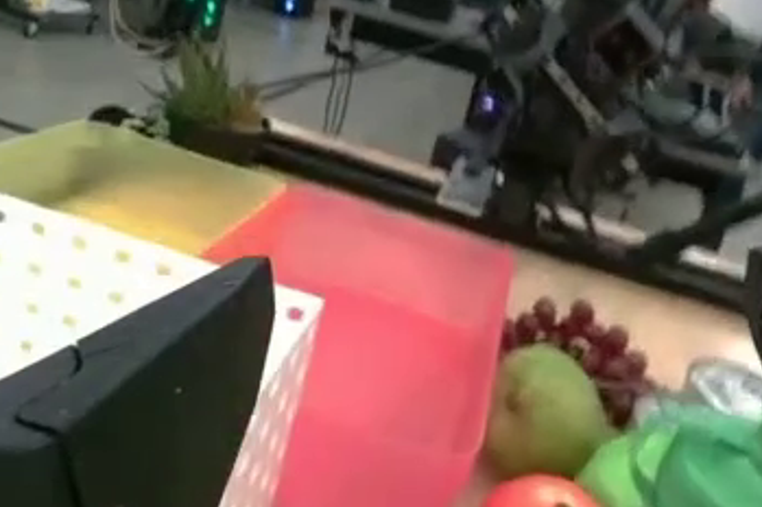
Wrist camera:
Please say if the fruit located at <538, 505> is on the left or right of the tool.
right
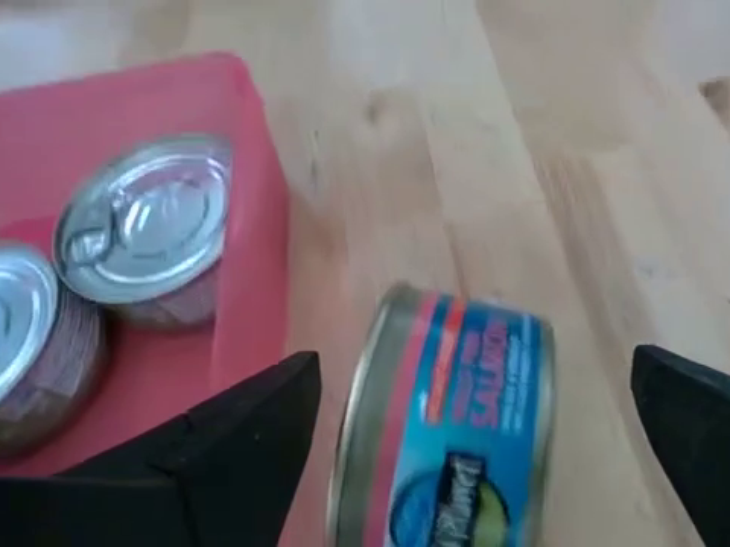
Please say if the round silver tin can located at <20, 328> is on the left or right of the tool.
left
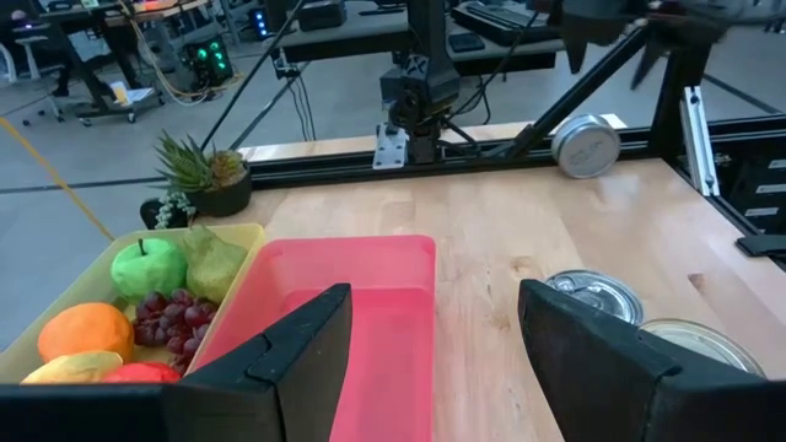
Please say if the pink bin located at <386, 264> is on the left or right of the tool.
left
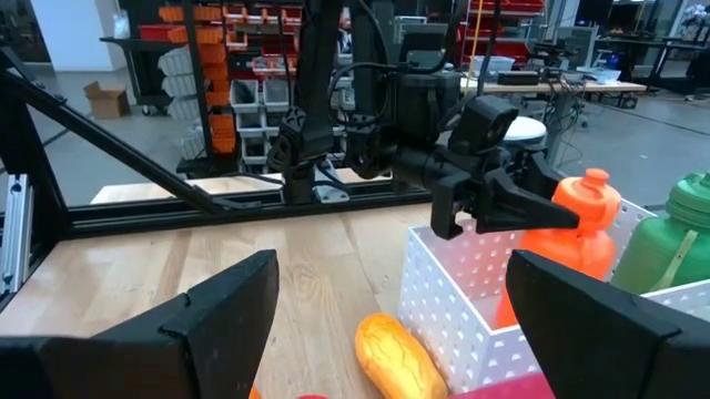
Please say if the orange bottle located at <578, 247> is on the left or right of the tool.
right
